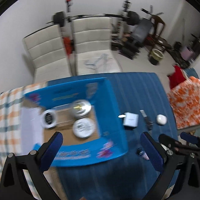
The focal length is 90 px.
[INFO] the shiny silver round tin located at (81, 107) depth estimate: 33 centimetres.
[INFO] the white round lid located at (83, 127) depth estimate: 32 centimetres.
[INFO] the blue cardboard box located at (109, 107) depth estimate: 30 centimetres.
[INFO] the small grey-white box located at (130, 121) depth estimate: 35 centimetres.
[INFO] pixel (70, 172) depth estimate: 28 centimetres.
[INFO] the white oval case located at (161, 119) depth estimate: 37 centimetres.
